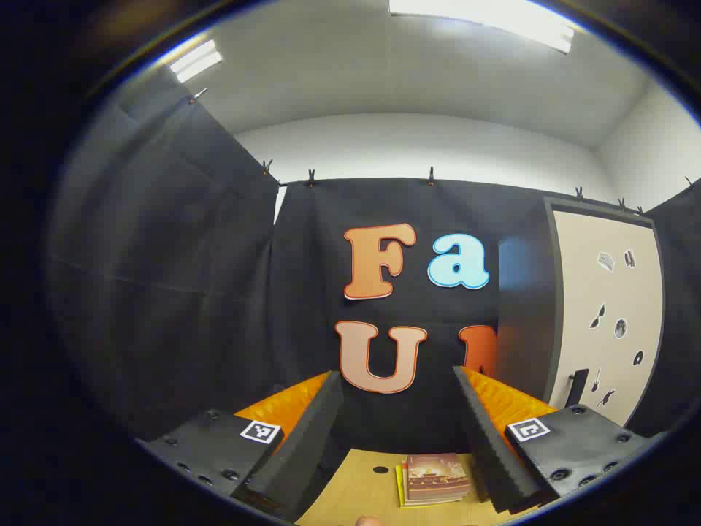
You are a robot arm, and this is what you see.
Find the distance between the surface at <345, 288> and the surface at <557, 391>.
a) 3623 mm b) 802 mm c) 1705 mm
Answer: b)
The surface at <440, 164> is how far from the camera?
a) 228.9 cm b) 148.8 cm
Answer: b)
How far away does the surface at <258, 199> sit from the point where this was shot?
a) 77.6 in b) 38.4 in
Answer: b)
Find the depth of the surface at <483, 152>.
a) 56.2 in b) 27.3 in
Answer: a)
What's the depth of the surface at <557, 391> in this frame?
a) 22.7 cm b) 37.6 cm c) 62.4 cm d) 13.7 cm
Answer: a)
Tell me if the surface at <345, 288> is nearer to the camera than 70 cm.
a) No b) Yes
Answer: a)
